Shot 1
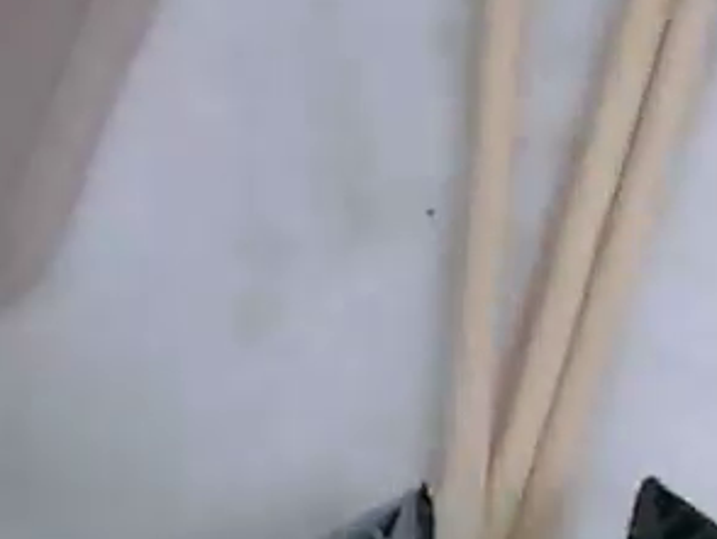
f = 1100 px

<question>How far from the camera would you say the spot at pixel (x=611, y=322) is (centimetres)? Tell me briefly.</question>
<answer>Depth: 14 cm.</answer>
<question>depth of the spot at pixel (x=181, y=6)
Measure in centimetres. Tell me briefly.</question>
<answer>Estimated at 15 cm.</answer>
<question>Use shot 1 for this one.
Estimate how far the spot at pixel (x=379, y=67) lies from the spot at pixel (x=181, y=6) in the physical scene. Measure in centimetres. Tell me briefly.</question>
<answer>Looks like 3 cm.</answer>
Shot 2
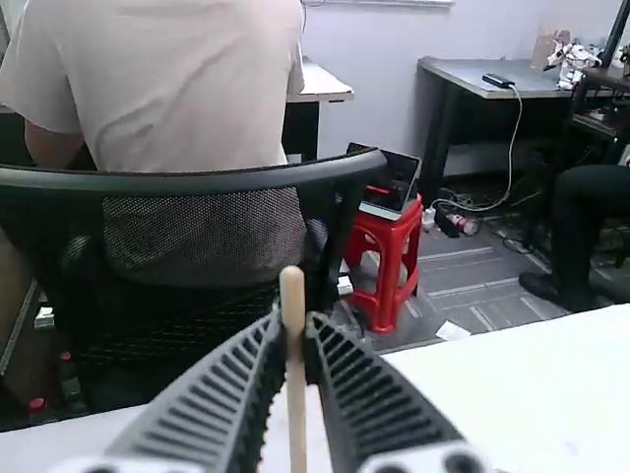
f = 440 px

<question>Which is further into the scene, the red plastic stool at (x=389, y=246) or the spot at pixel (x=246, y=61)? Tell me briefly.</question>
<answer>The red plastic stool at (x=389, y=246).</answer>
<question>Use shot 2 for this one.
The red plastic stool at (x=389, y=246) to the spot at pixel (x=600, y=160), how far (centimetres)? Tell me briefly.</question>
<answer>Around 105 cm, point to point.</answer>
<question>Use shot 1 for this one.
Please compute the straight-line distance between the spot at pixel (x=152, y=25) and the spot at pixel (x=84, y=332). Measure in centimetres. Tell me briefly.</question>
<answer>Around 4 cm.</answer>
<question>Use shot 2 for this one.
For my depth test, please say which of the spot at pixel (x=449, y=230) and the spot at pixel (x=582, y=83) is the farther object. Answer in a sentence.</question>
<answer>The spot at pixel (x=449, y=230) sits farther back.</answer>
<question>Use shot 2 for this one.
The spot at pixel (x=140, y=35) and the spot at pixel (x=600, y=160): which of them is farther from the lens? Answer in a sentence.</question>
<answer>The spot at pixel (x=600, y=160), it's more distant.</answer>
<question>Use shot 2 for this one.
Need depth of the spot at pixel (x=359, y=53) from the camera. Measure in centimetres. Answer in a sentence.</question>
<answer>I'd estimate 198 cm.</answer>
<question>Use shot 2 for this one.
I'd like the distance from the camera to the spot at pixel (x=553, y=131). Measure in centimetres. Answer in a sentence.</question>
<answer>Its depth is about 217 cm.</answer>
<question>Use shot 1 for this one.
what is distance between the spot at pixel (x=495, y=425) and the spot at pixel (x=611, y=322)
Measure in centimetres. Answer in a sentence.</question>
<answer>They're about 2 cm apart.</answer>
